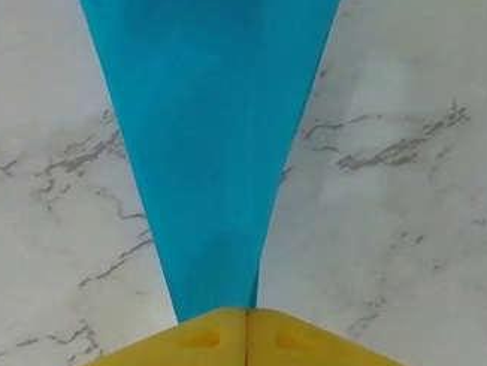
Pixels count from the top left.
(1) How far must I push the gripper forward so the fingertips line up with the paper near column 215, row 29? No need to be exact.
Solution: 2 inches
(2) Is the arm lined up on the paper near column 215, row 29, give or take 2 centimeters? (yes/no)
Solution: no
